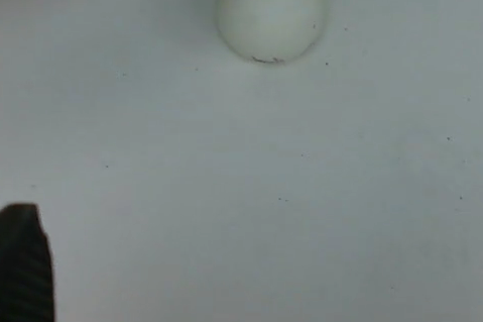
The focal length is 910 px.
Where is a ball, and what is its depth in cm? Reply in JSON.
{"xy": [272, 11], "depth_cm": 31.2}
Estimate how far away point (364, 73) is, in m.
0.345
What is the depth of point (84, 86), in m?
0.316
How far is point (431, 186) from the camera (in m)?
0.324
